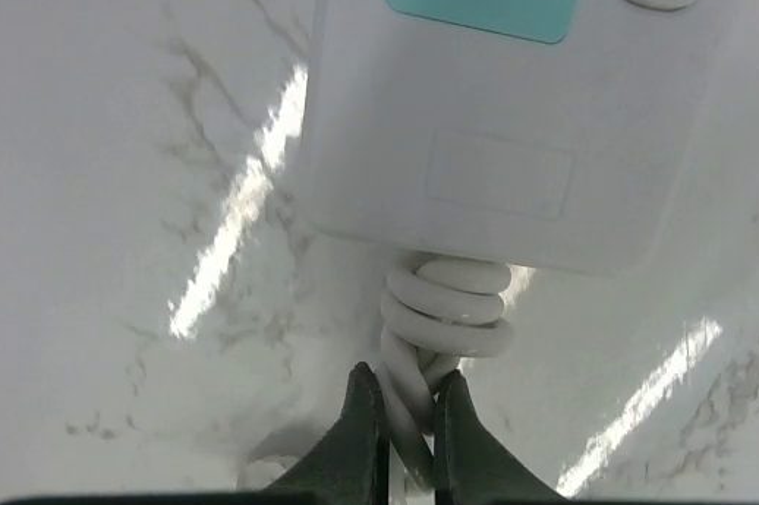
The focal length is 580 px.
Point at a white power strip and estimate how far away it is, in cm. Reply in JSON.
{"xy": [456, 139], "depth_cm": 10.9}
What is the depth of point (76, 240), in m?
0.145
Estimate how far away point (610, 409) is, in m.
0.179
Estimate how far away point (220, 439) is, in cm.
17.4
